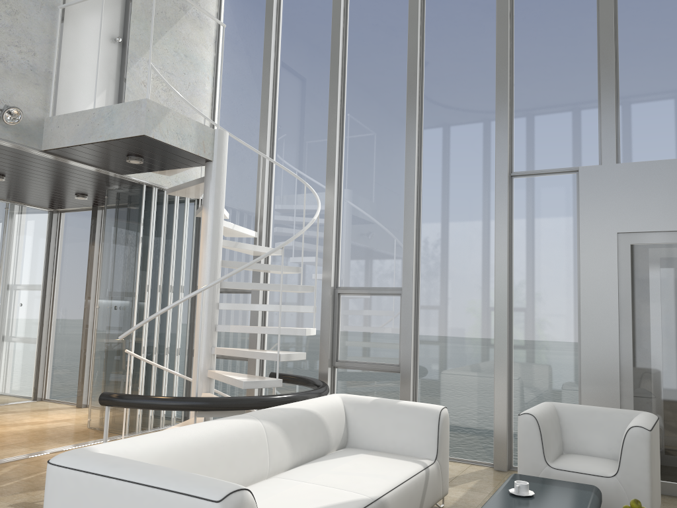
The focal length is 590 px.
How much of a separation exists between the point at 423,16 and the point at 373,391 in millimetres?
3938

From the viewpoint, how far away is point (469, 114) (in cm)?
582

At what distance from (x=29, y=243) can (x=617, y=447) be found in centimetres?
754

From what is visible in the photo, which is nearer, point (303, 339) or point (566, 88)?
point (566, 88)

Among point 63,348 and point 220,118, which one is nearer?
point 220,118

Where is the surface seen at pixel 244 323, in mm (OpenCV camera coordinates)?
(-1084, 801, 6794)

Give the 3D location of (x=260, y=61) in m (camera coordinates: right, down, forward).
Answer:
(-0.95, -2.34, 7.12)

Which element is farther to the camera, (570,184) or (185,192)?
(185,192)

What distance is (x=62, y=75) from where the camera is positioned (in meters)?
5.53

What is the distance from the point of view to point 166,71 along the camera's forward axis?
6648mm

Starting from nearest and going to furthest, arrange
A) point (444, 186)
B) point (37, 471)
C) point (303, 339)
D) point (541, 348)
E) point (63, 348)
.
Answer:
point (37, 471) → point (541, 348) → point (444, 186) → point (303, 339) → point (63, 348)

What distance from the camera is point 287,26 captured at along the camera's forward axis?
6.98 metres

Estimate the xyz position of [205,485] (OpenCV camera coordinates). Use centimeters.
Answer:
(-47, 82, 207)

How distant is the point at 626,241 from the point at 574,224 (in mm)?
460

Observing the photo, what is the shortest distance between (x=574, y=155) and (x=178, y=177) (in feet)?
14.0

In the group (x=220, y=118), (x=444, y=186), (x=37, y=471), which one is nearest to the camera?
(x=37, y=471)

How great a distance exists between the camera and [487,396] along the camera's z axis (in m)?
5.44

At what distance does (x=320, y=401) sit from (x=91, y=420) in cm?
351

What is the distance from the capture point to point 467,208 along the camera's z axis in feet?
18.8

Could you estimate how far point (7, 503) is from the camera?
390cm

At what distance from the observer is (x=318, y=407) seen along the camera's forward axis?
4056mm

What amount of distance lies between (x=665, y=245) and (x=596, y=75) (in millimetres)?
1664

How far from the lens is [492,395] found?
5418mm
